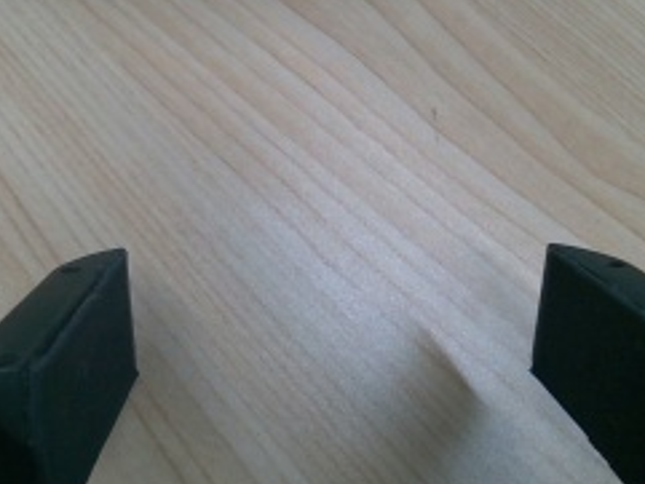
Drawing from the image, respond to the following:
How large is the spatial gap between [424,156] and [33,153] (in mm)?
84

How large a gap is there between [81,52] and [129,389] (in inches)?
2.93

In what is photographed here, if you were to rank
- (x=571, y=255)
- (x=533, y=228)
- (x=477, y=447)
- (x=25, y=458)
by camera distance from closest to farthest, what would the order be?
(x=25, y=458) < (x=571, y=255) < (x=477, y=447) < (x=533, y=228)

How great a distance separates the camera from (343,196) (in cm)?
12.7

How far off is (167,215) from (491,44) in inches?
3.83

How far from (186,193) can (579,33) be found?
0.393ft

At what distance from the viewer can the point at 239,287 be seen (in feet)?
0.37

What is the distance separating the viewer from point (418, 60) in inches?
5.80

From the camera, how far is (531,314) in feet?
0.41

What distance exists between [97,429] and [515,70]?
132mm

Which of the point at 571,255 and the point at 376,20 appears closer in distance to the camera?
the point at 571,255

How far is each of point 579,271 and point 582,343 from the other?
1.0cm

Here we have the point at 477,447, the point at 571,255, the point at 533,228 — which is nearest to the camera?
the point at 571,255

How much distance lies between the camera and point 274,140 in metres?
0.13

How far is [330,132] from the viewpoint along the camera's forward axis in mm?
132

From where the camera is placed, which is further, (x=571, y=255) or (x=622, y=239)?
(x=622, y=239)

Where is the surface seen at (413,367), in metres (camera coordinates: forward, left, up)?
(0.115, -0.018, -0.025)

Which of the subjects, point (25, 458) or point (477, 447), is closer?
point (25, 458)

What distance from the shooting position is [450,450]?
111mm

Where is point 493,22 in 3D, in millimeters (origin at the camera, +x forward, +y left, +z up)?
(159, -46, 59)

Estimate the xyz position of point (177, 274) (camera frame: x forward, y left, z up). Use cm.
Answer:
(11.1, 2.8, -0.6)

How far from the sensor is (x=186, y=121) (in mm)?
125

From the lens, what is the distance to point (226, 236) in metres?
0.12
